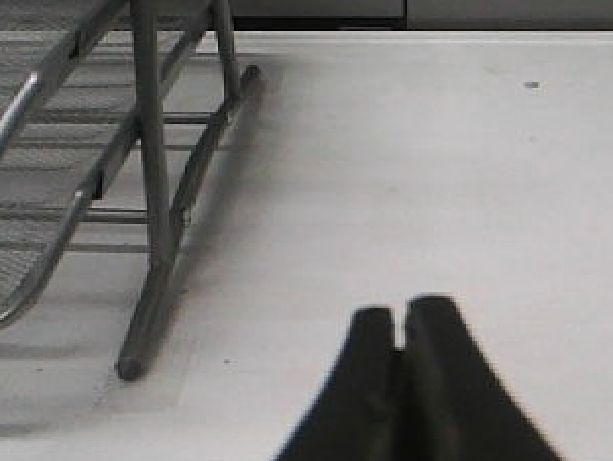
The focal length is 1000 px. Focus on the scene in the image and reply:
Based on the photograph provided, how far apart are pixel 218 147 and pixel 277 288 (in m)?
0.14

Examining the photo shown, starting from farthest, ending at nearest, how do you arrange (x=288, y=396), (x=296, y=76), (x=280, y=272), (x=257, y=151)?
(x=296, y=76), (x=257, y=151), (x=280, y=272), (x=288, y=396)

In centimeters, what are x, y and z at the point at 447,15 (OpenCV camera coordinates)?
(9.8, -15.0, 68.7)

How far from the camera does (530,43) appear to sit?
66.4 cm

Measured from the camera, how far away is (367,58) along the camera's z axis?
25.86 inches

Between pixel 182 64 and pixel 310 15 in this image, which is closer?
pixel 182 64

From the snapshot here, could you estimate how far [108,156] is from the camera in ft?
1.32

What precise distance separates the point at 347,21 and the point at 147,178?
312 millimetres

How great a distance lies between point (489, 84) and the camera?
613mm

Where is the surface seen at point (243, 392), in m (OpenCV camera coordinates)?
(-0.023, 0.061, 0.396)

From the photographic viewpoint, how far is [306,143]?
0.56 metres

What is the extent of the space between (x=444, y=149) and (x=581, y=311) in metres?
0.15

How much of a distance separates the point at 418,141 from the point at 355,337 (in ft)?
1.52

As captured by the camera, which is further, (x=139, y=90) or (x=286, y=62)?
(x=286, y=62)

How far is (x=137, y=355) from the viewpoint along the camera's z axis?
15.97 inches

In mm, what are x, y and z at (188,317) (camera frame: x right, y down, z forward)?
(-49, 36, 438)

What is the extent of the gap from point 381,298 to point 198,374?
85 millimetres

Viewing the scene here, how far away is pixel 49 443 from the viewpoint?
38.1cm

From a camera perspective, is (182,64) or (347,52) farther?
(347,52)

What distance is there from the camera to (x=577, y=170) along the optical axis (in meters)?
0.52

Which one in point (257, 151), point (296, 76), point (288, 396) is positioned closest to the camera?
point (288, 396)

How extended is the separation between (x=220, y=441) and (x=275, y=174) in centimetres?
19.0

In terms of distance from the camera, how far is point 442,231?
480 millimetres
